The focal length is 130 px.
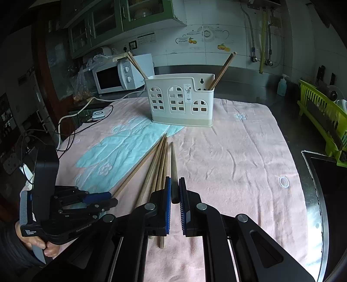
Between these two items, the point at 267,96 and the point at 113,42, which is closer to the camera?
the point at 267,96

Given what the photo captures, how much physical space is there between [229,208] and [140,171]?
19.0cm

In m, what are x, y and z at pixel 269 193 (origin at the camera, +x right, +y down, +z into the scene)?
(0.179, 0.085, 0.190)

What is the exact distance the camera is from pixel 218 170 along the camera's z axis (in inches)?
9.87

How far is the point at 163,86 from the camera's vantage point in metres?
0.334

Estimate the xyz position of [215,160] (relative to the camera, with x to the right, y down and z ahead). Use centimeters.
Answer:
(9.1, 2.7, 27.2)

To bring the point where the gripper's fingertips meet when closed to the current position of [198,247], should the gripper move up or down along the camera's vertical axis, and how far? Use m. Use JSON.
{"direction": "down", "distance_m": 0.104}

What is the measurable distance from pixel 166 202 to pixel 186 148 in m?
0.236

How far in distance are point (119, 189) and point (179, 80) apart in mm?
287

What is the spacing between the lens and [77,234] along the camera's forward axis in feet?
0.343

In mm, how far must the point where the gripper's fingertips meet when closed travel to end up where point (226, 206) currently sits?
124

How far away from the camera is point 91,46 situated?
722 millimetres

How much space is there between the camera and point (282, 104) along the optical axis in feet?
1.739

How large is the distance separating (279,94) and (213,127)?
76.8 centimetres

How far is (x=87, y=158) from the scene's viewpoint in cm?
32.4

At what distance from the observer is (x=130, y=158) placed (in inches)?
12.09

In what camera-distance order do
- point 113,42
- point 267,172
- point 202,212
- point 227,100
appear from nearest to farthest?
point 202,212
point 267,172
point 227,100
point 113,42

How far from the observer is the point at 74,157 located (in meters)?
0.334

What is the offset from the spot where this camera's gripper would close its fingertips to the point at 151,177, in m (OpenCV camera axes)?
(-0.043, 0.023, 0.130)

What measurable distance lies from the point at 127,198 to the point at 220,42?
3.678 ft

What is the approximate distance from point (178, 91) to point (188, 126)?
0.105m

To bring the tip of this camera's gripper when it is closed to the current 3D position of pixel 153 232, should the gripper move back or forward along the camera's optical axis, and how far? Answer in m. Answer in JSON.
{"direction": "back", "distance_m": 0.067}

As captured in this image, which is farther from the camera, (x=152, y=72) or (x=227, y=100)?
(x=152, y=72)

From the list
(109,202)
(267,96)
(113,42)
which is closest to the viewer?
(109,202)

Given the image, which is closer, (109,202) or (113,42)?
(109,202)

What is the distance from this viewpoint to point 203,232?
0.198 ft

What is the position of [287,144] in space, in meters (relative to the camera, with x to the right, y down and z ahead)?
(0.344, -0.008, 0.292)
